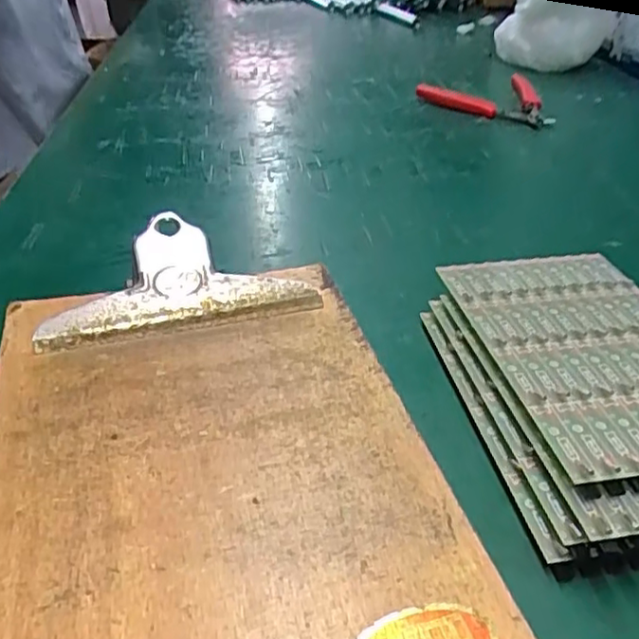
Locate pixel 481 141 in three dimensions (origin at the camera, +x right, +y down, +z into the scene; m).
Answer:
(0.126, -0.138, 0.496)

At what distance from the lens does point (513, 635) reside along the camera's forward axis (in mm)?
166

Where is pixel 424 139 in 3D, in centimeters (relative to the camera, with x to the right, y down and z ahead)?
(8.0, -13.7, 48.8)

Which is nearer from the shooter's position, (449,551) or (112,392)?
(449,551)

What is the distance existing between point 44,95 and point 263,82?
51.5 cm

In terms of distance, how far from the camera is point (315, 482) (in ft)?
0.676

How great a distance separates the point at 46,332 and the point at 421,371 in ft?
0.506

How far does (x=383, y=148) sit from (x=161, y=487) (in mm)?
337

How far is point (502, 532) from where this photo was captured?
202 millimetres

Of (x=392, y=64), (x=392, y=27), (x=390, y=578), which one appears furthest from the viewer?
(x=392, y=27)

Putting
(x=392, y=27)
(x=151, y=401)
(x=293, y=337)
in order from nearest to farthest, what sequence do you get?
1. (x=151, y=401)
2. (x=293, y=337)
3. (x=392, y=27)

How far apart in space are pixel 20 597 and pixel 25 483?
0.041m

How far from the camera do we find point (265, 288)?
28.5cm

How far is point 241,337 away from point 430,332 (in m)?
0.082

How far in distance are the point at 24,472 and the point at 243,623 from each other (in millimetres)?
90

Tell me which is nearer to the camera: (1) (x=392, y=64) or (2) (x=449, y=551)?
(2) (x=449, y=551)

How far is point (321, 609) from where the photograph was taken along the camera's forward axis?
0.171 m

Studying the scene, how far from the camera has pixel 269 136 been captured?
498 millimetres

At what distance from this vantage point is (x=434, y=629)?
0.546ft

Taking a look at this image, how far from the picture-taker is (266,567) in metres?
0.181

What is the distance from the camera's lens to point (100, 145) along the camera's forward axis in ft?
1.551

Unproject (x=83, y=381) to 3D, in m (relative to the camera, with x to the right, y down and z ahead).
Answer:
(-0.090, 0.024, 0.244)

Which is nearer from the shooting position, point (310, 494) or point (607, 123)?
point (310, 494)
